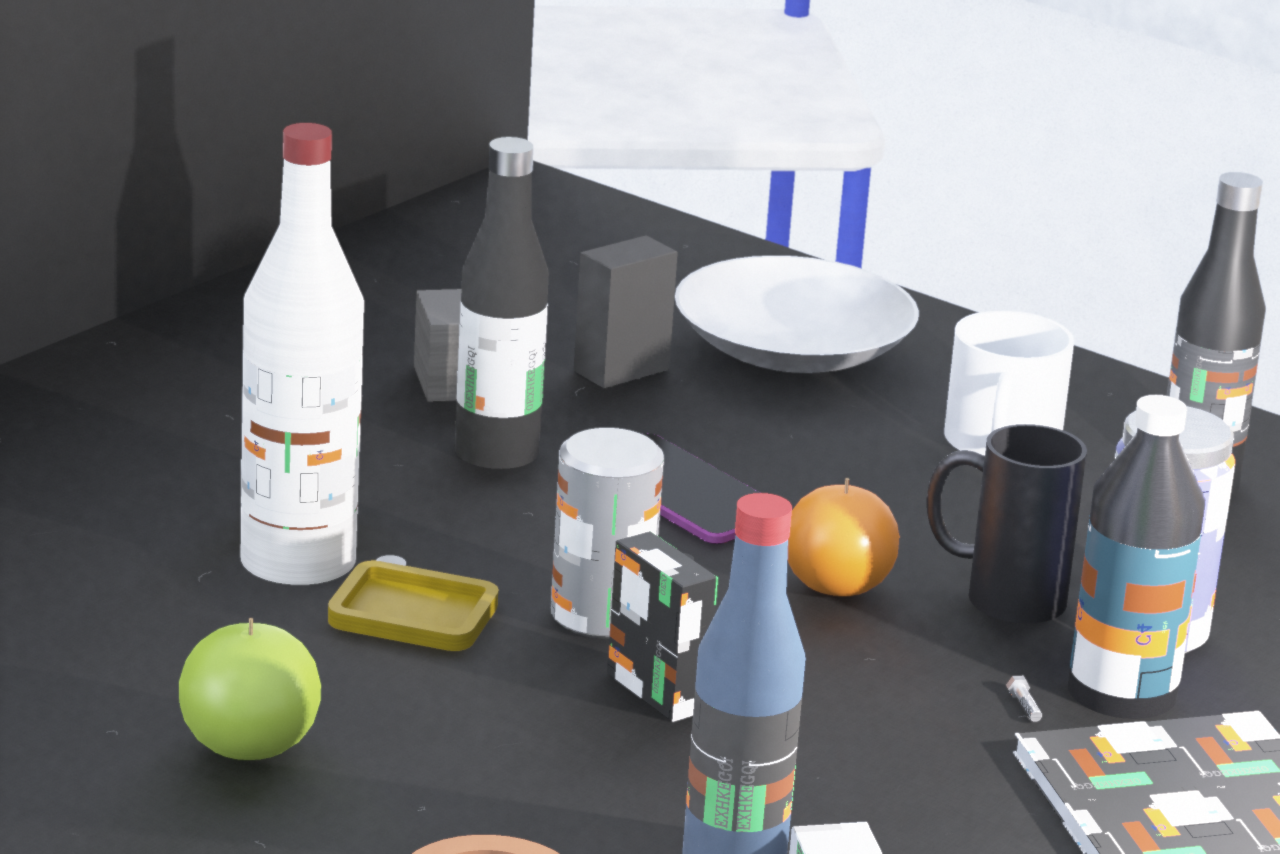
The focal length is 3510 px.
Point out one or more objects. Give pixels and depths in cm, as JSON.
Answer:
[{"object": "mug", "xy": [1006, 375], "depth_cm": 247.8}]

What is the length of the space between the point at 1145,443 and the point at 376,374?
674 millimetres

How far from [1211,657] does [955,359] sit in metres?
0.346

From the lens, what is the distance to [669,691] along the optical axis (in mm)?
2153

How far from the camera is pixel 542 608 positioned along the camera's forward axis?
227.9 cm

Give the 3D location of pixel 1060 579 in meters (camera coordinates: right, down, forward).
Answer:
(0.275, 0.100, 2.297)

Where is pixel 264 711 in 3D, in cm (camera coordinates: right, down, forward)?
(-21.9, 16.6, 204.5)

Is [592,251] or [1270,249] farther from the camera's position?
[1270,249]

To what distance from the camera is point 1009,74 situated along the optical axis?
511.0cm

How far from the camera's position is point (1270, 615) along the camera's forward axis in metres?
2.332

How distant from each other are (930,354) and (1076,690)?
522 millimetres

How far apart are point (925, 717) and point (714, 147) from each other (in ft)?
4.593

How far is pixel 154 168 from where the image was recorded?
2.632 m

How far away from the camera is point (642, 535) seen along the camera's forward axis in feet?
7.130

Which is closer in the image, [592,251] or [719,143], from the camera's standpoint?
[592,251]

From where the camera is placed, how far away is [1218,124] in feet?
16.319

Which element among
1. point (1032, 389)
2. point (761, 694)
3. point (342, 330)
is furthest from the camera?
point (1032, 389)

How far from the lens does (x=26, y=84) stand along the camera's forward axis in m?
2.494
